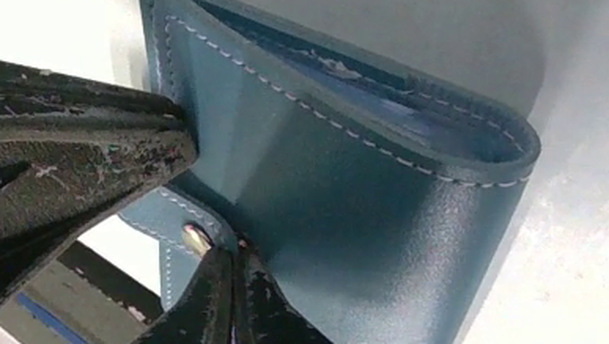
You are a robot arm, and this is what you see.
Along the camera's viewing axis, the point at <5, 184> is 110 mm out.
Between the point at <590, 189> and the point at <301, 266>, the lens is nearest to the point at <590, 189>.
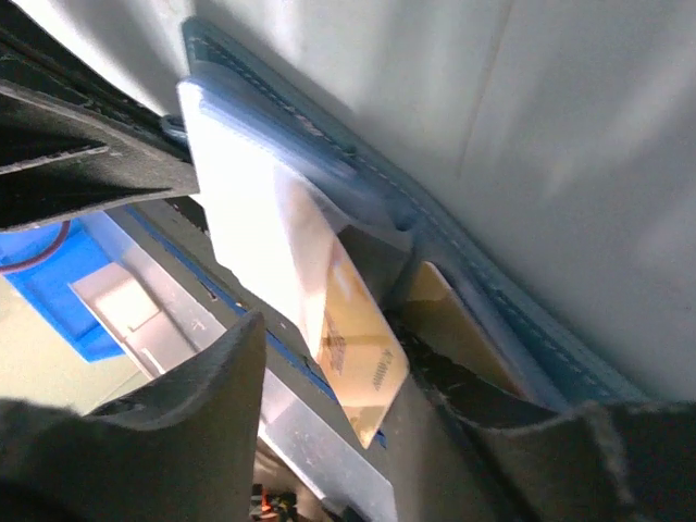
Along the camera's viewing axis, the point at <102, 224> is 465 mm out.
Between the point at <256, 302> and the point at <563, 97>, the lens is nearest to the point at <563, 97>.
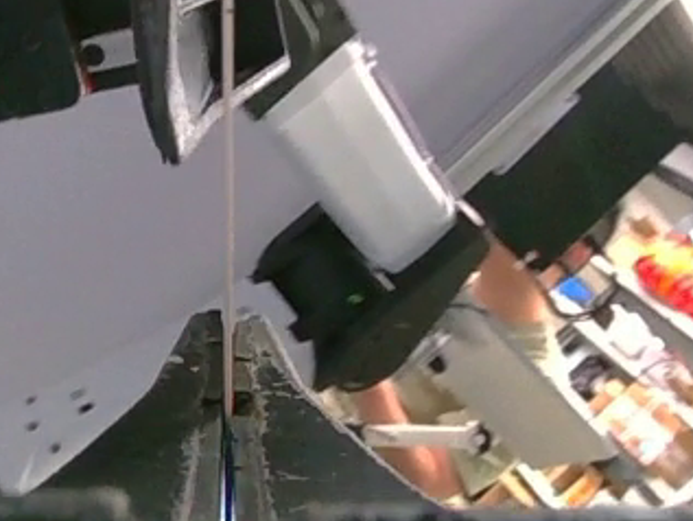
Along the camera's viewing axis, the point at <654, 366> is 4382 mm out.
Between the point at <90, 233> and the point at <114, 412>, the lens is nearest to the point at <114, 412>.
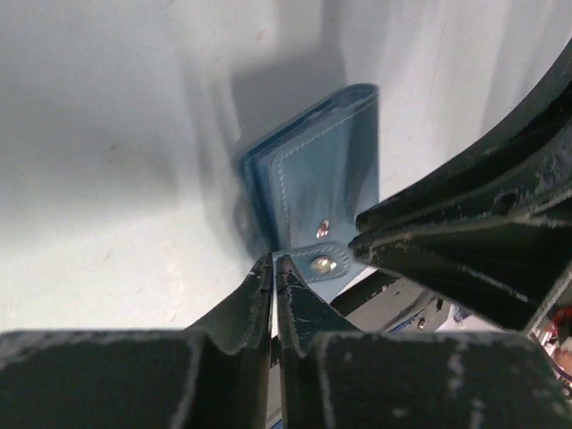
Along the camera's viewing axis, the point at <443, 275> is 170 mm out.
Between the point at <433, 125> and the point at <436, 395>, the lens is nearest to the point at <436, 395>.
